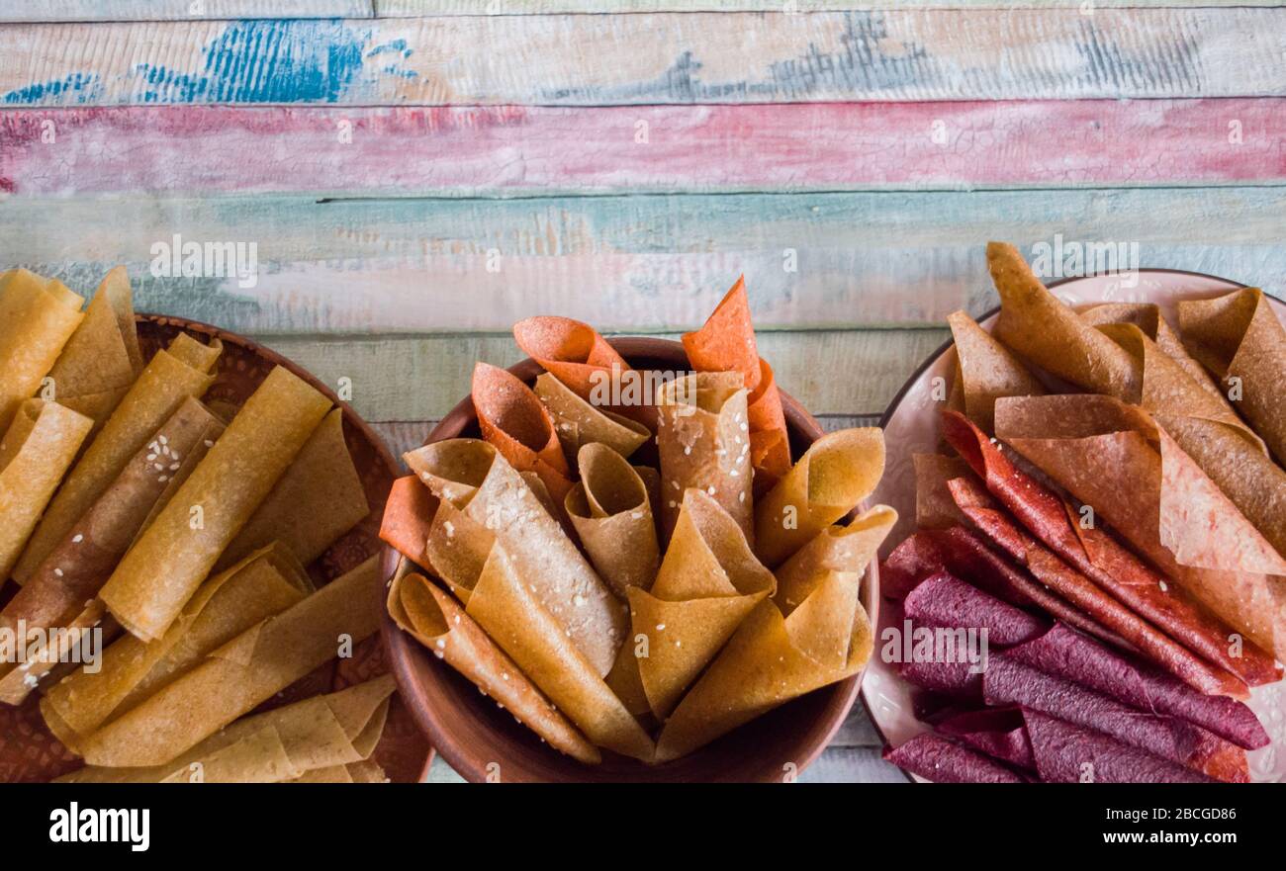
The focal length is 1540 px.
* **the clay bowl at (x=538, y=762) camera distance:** 51.0 centimetres
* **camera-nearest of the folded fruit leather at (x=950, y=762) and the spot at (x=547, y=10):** the folded fruit leather at (x=950, y=762)
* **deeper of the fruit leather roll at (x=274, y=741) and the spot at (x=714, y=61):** the spot at (x=714, y=61)
